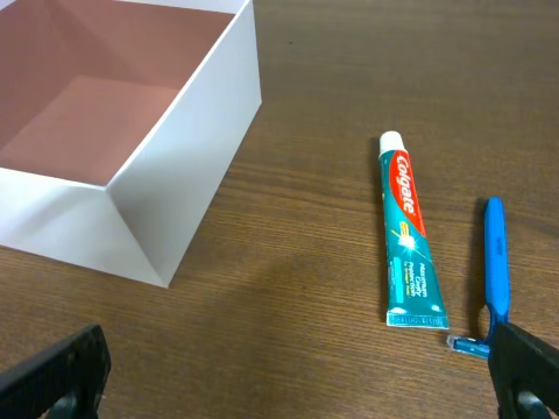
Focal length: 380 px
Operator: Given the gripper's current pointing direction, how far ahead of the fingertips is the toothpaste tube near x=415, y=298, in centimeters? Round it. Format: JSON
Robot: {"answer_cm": 10}
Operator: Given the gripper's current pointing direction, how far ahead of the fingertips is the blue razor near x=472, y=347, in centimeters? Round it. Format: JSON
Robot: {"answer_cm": 8}
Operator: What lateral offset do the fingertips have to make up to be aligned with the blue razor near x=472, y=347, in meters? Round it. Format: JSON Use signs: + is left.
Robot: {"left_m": -0.09}
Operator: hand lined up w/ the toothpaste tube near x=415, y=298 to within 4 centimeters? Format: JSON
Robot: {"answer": false}
